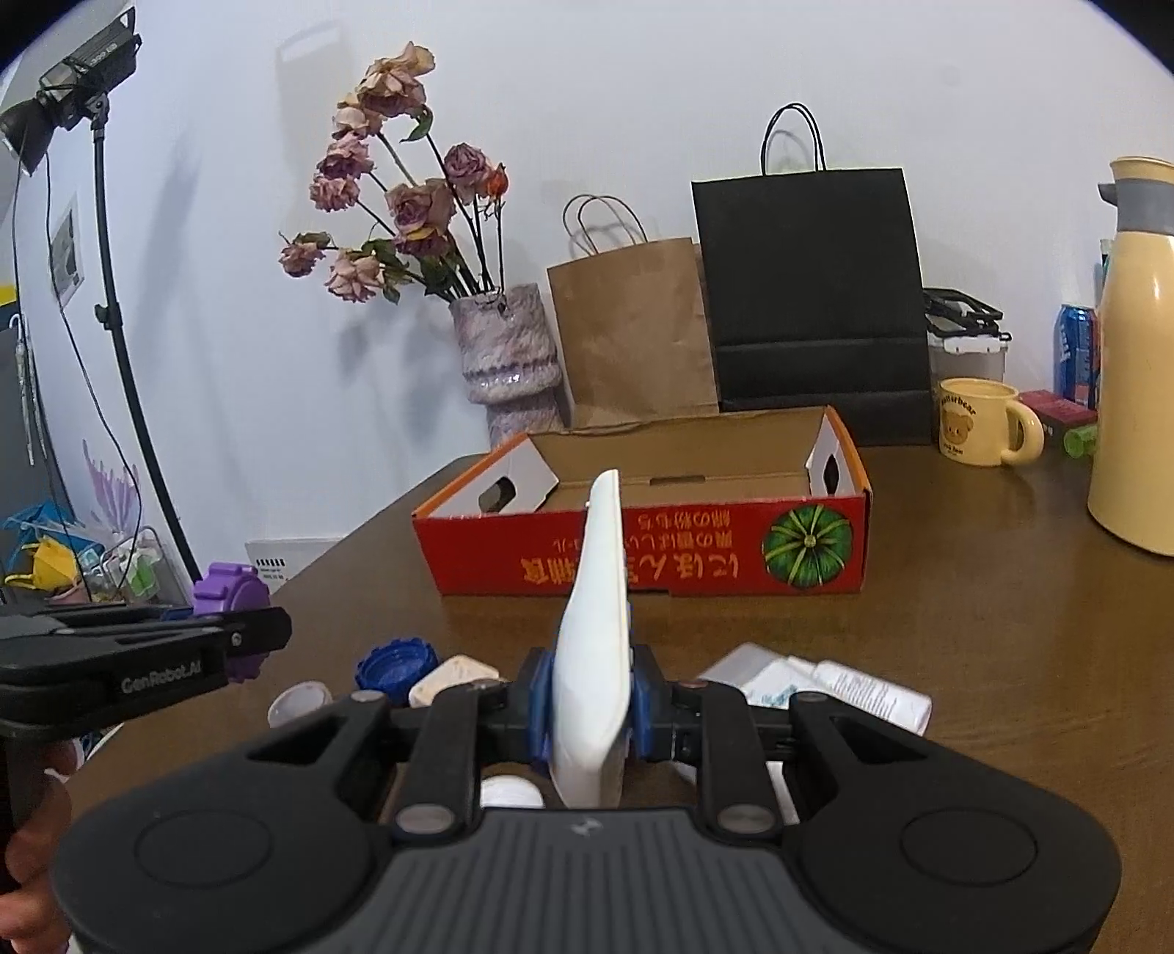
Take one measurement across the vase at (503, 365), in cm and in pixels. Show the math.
Physical size ≈ 12.8 cm
Opposite edges: (463, 375), (556, 354)
Size in pixels = sqrt((556 - 463)^2 + (375 - 354)^2) = 95 px
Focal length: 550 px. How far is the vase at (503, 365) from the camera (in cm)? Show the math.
Distance = focal length * physical size / size in pixels = 550 * 12.8 / 95 = 74.1 cm
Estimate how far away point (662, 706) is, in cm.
10.0
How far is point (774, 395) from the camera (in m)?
0.601
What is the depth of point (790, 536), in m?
0.326
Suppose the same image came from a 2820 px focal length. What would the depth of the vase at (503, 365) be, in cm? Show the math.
Distance = focal length * physical size / size in pixels = 2820 * 12.8 / 95 = 380.0 cm
